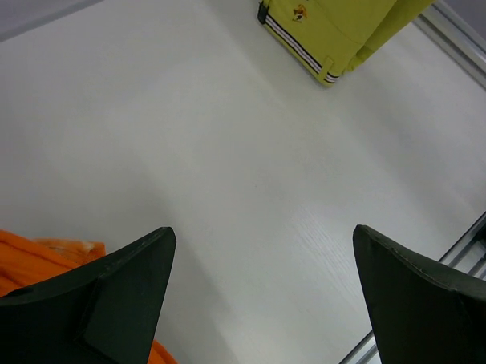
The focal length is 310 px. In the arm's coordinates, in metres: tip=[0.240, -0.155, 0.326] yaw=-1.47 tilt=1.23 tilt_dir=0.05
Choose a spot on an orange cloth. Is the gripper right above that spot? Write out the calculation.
Orange cloth: at (29, 262)
Going straight down, the gripper lands at: (234, 282)
Offset right in the image: about -0.147 m
Offset up in the image: about -0.007 m (measured in the arm's xy plane; from this camera angle, the point appears above the landing spot)
Image right, in the arm's axes = (cos(yaw), sin(yaw)) = (cos(-1.47), sin(-1.47)) = (0.101, -0.995)
Image up, in the arm's axes = (-sin(yaw), cos(yaw)) = (0.995, 0.101)
Move = offset right * image right + offset up * image up = -0.147 * (0.101, -0.995) + (-0.007) * (0.995, 0.101) = (-0.022, 0.146) m
New position = tip + move = (0.240, -0.155) + (-0.022, 0.146) = (0.218, -0.009) m
Length of the move = sqrt((-0.022)^2 + 0.146^2) = 0.148 m
Lined up (within 0.02 m)? 0.148 >= 0.02, so no
